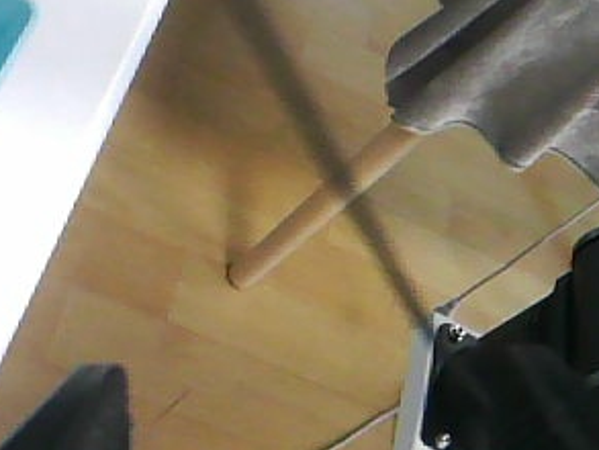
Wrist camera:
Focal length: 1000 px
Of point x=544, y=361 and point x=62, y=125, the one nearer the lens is point x=544, y=361.
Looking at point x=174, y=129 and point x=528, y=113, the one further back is point x=174, y=129.
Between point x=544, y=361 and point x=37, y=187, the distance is 48.6 cm.
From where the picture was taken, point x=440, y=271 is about 175.3 cm away.
